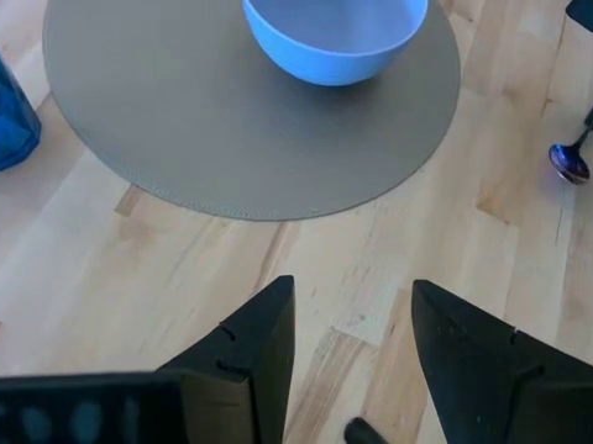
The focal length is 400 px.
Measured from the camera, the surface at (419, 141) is 35.2 centimetres away.
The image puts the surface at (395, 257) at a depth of 31.2 centimetres.
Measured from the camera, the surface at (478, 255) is 32.0 centimetres away.
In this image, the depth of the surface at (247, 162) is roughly 32.8 centimetres.
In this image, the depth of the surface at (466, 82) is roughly 38.3 centimetres.
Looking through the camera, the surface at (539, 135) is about 37.1 centimetres away.
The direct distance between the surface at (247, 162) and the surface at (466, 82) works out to 23.2 centimetres.
